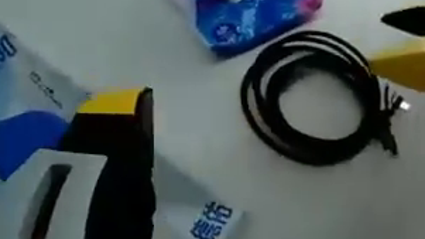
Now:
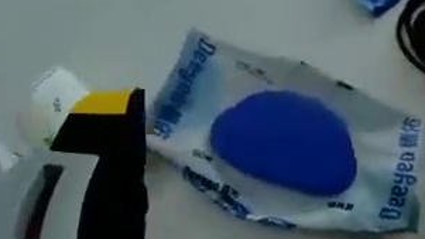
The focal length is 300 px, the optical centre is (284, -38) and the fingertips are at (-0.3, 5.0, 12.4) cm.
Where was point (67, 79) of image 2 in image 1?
out of view
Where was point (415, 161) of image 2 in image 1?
out of view
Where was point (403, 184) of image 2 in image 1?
out of view
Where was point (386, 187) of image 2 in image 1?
out of view
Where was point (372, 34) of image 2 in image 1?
[210, 81]
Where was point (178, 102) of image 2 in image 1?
out of view
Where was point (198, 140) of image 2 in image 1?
out of view
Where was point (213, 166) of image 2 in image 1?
out of view
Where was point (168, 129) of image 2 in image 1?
out of view
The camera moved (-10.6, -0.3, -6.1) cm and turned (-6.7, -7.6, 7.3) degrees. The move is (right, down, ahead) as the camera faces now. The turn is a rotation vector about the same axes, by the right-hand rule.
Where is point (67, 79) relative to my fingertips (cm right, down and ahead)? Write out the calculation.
Same point in image 1: out of view, so can't triangulate
Depth by eye: about 15.8 cm
Right of the camera: about -15.4 cm
Down from the camera: about 8.3 cm
Offset = (right, down, depth) - fingertips = (-15.4, 8.3, 15.8) - (-0.3, 5.0, 12.4) = (-15.1, 3.3, 3.4) cm
Between the fingers? no
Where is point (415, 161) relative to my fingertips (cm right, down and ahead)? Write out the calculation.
Same point in image 1: out of view, so can't triangulate
Depth by eye: about 17.2 cm
Right of the camera: about 9.8 cm
Down from the camera: about 14.9 cm
Offset = (right, down, depth) - fingertips = (9.8, 14.9, 17.2) - (-0.3, 5.0, 12.4) = (10.1, 9.9, 4.8) cm
Between the fingers? no
